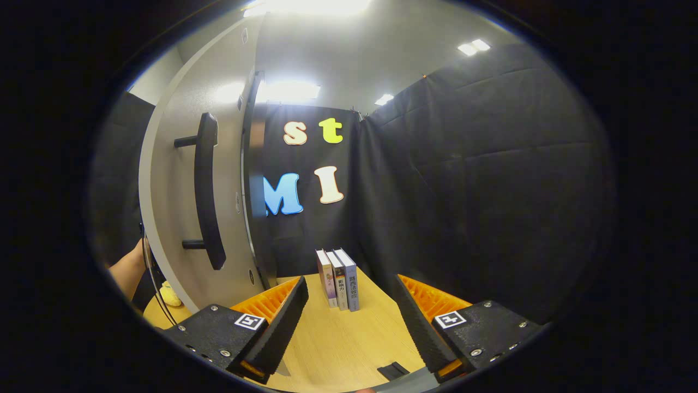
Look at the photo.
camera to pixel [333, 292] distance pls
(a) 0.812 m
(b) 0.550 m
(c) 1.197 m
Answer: b
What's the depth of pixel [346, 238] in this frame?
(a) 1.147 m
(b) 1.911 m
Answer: a
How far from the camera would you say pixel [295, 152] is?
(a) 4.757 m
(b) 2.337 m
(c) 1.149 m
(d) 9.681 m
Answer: c
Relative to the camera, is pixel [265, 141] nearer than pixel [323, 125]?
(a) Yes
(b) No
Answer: a
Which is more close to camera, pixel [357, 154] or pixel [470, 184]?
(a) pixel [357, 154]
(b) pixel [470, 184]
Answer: b
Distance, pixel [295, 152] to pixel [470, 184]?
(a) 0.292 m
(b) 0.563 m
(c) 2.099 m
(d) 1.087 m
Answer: d
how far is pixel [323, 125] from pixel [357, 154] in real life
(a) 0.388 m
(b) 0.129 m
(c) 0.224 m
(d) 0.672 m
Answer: a
